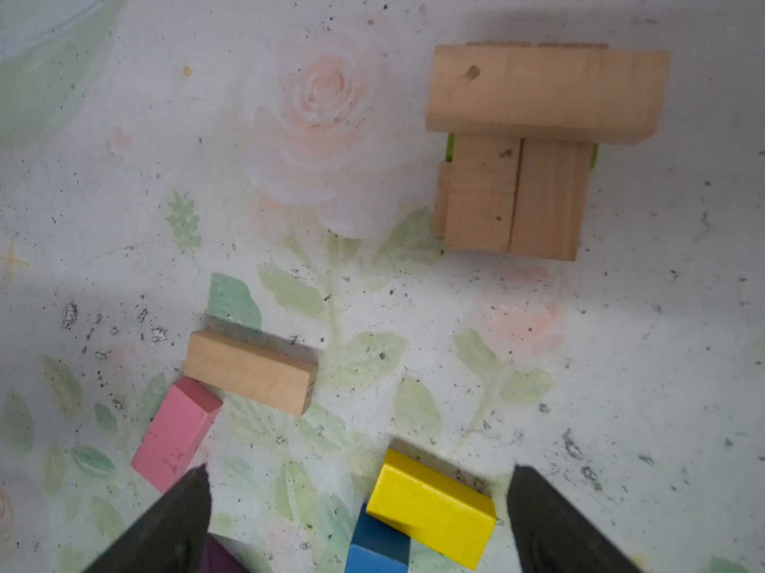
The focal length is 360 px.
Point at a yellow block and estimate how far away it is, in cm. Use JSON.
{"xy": [421, 503], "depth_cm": 18.4}
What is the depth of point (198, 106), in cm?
21.4
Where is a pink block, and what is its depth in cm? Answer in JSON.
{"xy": [187, 412], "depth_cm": 20.9}
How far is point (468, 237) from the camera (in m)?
0.146
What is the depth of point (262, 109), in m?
0.206
